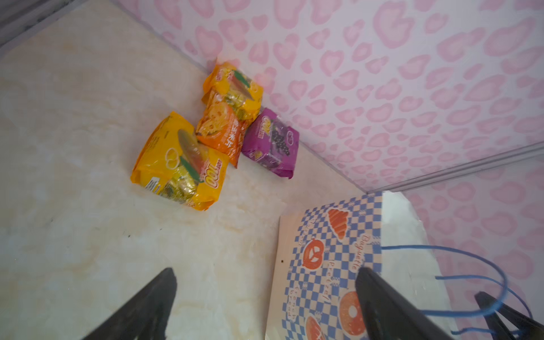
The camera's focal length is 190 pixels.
Q: Determine whether the gripper lies to the right or left of the purple packet located at (x=271, y=139) in image coordinates.
A: left
Q: For a robot that picked up the big yellow packet located at (x=180, y=169), which way would it carry it to reach the purple packet located at (x=271, y=139), left or right in the frame?
A: right
Q: With the purple packet located at (x=271, y=139) as the destination, does the big yellow packet located at (x=180, y=169) travel closer to the camera or farther from the camera?
A: farther
